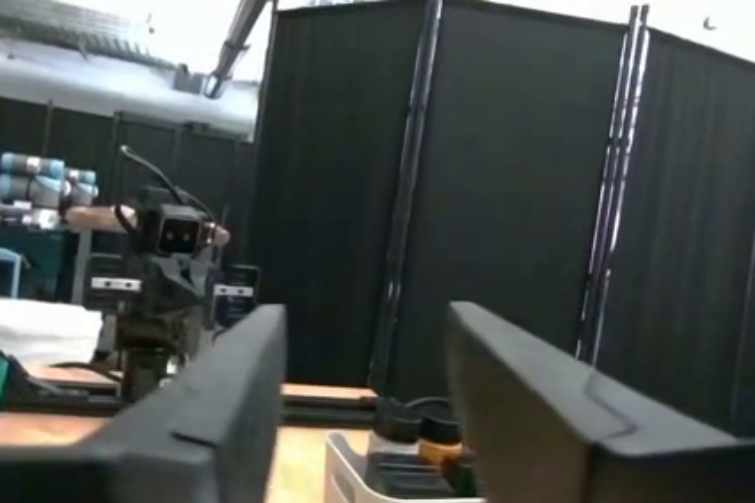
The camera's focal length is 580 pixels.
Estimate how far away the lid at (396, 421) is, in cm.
54.2
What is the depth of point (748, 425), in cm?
215.7
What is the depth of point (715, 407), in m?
1.674
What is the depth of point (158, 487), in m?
0.043
